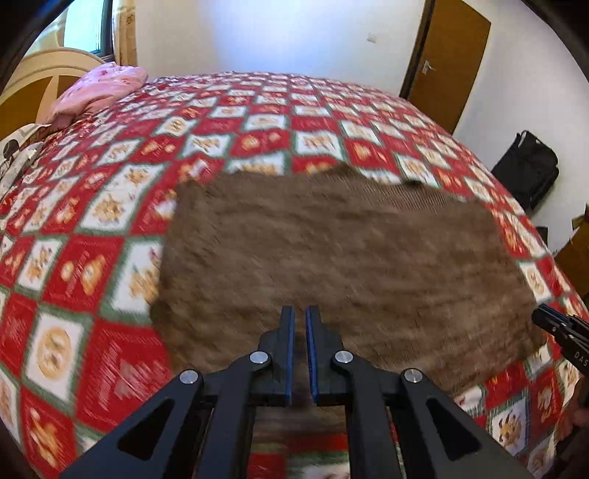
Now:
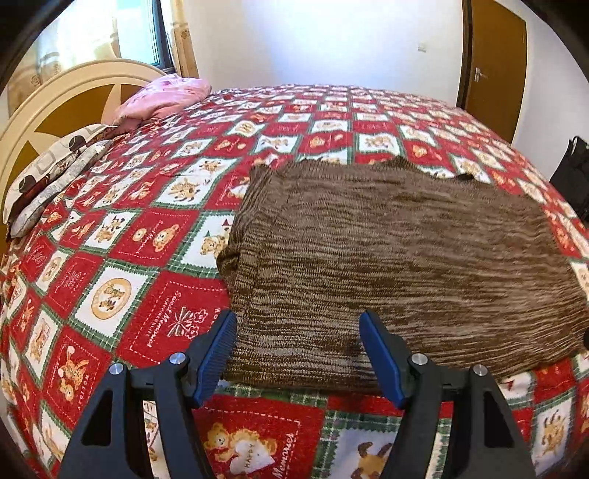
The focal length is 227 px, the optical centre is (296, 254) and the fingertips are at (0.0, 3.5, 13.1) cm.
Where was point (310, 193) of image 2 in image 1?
[243, 217]
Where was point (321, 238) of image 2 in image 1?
[257, 278]
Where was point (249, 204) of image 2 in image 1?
[177, 236]
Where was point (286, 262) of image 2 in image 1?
[219, 311]
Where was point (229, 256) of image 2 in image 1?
[159, 304]
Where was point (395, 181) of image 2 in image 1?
[338, 196]
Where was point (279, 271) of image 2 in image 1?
[214, 322]
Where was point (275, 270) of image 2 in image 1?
[210, 321]
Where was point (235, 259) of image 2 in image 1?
[165, 309]
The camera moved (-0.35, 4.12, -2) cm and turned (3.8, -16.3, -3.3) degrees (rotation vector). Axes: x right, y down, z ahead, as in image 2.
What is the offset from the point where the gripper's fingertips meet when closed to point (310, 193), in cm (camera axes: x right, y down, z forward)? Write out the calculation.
In image 1: (243, 217)
Lens distortion: small
Without the rotation = (243, 217) rotated by (-3.8, 16.3, 3.3) degrees = (310, 232)
Parallax in y = 232 - 193 = 39 px
Pixels from centre = 232 - 254 = -22 px
Depth = (focal length × move down - pixels from centre × move ahead) / parallax = (227 × 4.12 - (-22) × (-2)) / 39 = (935.24 - 44) / 39 = 891.24 / 39 = 22.9 cm
Right of the camera = (x - centre x) × depth / focal length = (310 - 296) × 22.9 / 227 = 1.4 cm
Down from the camera = (y - centre y) × depth / focal length = (193 - 254) × 22.9 / 227 = -6.2 cm
Offset = (right, down, depth) - fingertips = (1.4, -6.2, 22.9) - (0.0, 3.5, 13.1) = (1.4, -9.7, 9.8) cm
Between the fingers? no
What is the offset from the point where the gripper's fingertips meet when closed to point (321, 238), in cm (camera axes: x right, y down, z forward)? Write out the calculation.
In image 1: (257, 278)
Lens distortion: small
Without the rotation = (257, 278) rotated by (-3.8, 16.3, 3.3) degrees = (320, 293)
Parallax in y = 293 - 238 = 55 px
Pixels from centre = 293 - 254 = 39 px
Depth = (focal length × move down - pixels from centre × move ahead) / parallax = (227 × 4.12 - 39 × (-2)) / 55 = (935.24 - (-78)) / 55 = 1013.24 / 55 = 18.4 cm
Right of the camera = (x - centre x) × depth / focal length = (321 - 296) × 18.4 / 227 = 2.0 cm
Down from the camera = (y - centre y) × depth / focal length = (238 - 254) × 18.4 / 227 = -1.3 cm
Offset = (right, down, depth) - fingertips = (2.0, -1.3, 18.4) - (0.0, 3.5, 13.1) = (2.0, -4.8, 5.3) cm
Between the fingers? no
